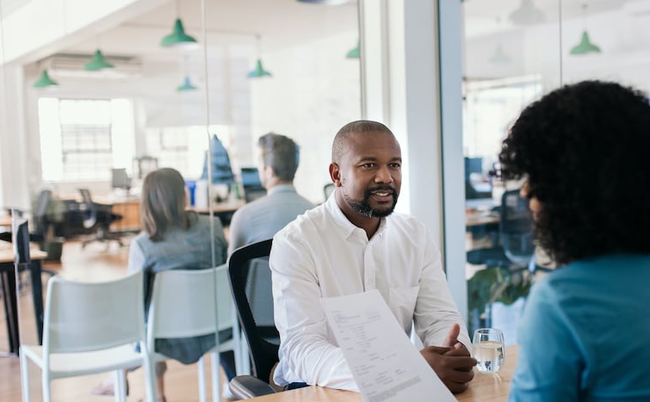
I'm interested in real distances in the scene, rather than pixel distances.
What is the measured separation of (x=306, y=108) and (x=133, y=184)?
0.93 metres

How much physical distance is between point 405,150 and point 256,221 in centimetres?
79

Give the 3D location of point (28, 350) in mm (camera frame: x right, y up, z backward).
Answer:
(-1293, -656, -3108)

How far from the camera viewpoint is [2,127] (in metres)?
3.09

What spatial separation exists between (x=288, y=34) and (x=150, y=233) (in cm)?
120

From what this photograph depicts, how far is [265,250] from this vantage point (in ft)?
6.90

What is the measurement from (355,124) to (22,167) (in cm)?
170

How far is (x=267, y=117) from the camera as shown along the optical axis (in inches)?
135

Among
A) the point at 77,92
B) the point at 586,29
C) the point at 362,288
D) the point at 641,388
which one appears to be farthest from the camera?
the point at 586,29

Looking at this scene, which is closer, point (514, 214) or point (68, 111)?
point (68, 111)

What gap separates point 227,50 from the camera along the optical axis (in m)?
3.34

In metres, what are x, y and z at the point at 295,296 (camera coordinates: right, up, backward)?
(-0.08, -0.26, -1.88)

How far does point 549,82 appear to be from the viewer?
4317 millimetres

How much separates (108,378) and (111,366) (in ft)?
3.22

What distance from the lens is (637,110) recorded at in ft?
3.01

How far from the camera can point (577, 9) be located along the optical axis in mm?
4186

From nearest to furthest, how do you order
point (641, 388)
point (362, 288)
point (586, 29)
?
1. point (641, 388)
2. point (362, 288)
3. point (586, 29)

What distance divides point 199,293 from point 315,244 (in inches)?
59.2

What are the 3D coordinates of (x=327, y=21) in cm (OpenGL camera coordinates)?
(1, 92, -357)

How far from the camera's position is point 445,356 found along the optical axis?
1514mm

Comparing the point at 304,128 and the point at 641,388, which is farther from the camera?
the point at 304,128

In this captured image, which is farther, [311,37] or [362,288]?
[311,37]

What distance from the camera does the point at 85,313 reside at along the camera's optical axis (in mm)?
3093
